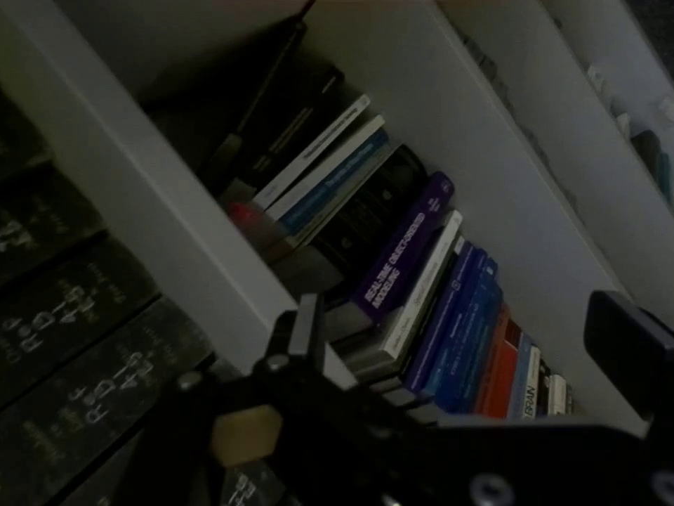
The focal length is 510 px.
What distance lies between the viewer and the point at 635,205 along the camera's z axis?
0.946 meters

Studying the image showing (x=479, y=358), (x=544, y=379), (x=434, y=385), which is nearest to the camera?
(x=434, y=385)

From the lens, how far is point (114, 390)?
11.86 inches

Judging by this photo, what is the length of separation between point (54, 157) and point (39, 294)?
0.087m

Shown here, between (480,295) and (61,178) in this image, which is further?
(480,295)

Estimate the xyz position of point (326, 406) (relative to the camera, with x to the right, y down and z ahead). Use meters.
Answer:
(-0.002, 0.029, 0.095)

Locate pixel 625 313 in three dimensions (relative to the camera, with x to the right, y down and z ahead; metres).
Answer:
(0.080, 0.017, 0.138)

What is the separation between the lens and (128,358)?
31.3 cm

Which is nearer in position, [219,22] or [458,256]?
[219,22]

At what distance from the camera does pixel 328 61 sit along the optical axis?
660 millimetres

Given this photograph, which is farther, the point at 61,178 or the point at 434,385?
the point at 434,385

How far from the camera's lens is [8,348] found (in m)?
0.285

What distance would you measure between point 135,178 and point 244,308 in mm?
87

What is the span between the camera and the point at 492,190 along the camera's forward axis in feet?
2.011

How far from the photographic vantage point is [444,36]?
0.553m

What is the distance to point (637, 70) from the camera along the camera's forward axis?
1111mm

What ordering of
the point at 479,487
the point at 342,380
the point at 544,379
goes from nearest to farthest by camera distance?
1. the point at 479,487
2. the point at 342,380
3. the point at 544,379

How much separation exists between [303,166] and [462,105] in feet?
0.641

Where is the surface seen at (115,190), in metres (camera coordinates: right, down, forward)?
(-0.124, -0.035, 0.297)

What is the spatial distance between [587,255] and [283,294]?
437 mm

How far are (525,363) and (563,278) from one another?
13.2cm

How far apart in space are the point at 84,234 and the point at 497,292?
1.618 feet

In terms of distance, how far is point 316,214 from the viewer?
563 mm
